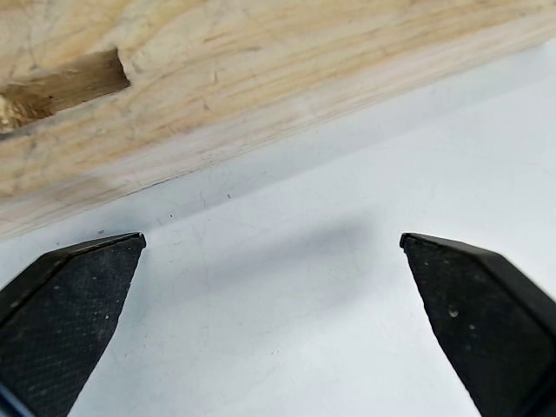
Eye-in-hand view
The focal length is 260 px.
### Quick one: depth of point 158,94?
6.4 centimetres, roughly.

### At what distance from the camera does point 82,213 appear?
Approximately 9.7 centimetres.

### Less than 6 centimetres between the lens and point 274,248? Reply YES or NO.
NO

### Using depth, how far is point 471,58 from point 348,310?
The distance is about 11.7 centimetres.

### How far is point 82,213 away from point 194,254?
Somewhere around 4.3 centimetres.

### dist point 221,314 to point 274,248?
Roughly 3.2 centimetres in a straight line.

